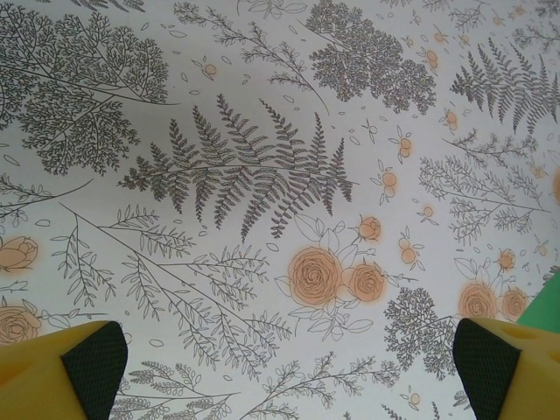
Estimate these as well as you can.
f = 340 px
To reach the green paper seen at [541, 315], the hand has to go right.
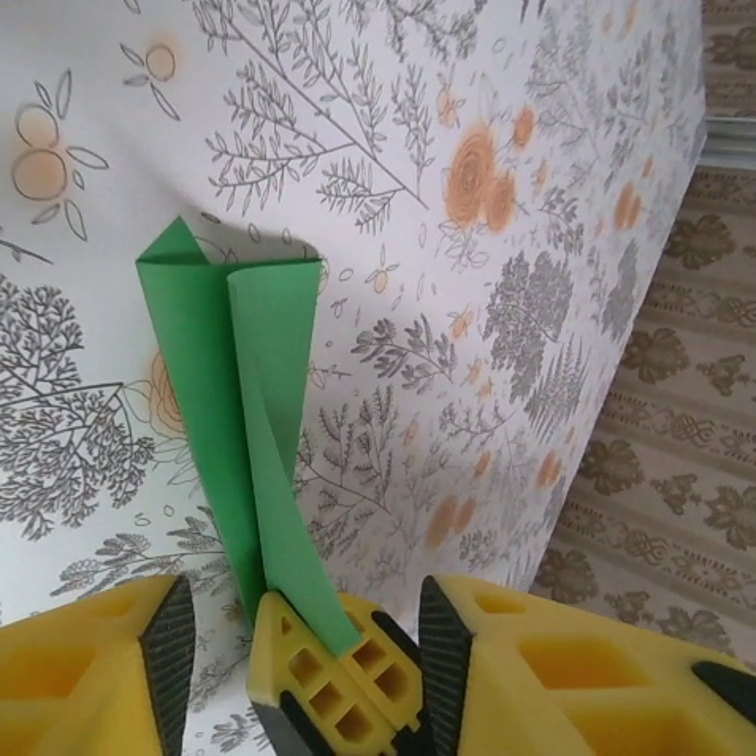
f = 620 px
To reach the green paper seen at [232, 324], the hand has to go left.
